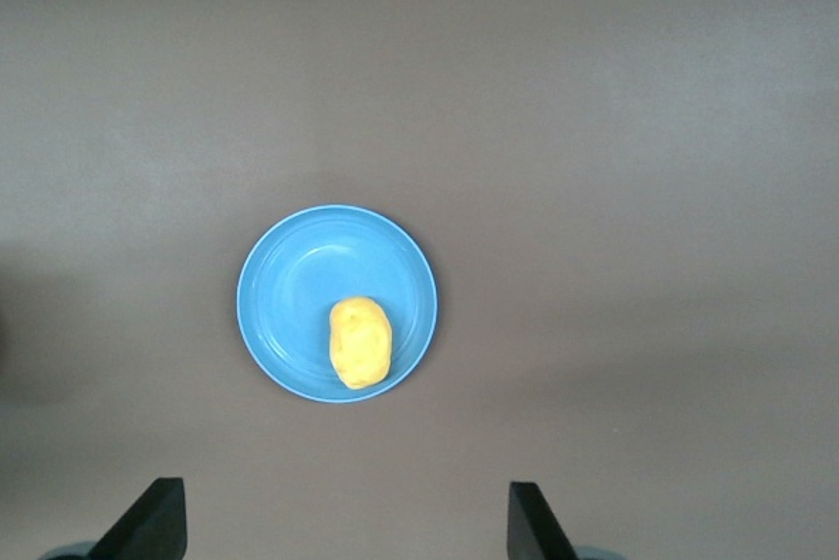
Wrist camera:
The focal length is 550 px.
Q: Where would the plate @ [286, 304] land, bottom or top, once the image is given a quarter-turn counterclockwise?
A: bottom
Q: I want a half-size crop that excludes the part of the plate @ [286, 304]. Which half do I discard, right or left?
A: left
